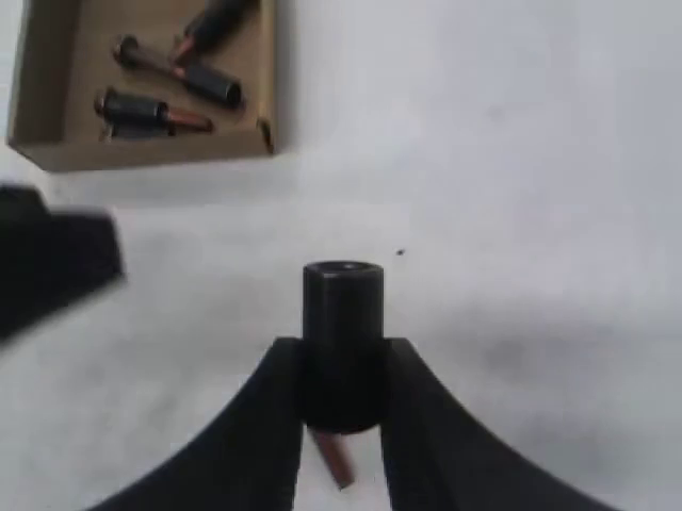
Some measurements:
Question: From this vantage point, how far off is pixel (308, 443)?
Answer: around 0.284 meters

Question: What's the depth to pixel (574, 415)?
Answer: around 0.280 meters

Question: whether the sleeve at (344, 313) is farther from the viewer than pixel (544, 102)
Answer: nope

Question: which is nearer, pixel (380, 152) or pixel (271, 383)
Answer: pixel (271, 383)

